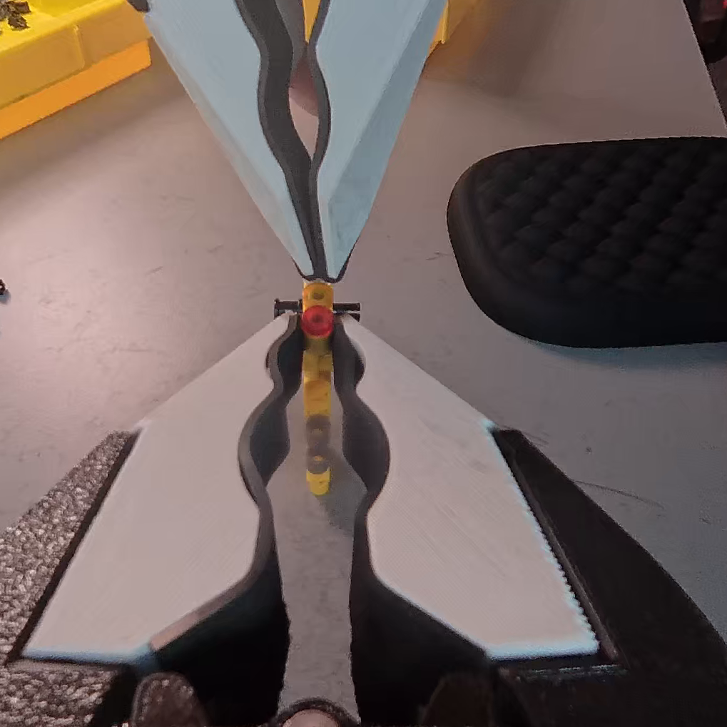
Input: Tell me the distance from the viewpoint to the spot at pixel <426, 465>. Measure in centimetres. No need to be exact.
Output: 9 cm from the camera.
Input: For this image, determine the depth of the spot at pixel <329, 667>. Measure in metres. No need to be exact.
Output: The camera is 0.17 m from the spot at pixel <329, 667>.
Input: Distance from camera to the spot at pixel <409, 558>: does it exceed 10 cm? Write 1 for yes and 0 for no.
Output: 0
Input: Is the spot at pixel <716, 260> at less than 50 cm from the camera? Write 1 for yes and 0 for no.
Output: 1
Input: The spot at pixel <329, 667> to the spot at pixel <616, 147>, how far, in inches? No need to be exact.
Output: Roughly 11 in.
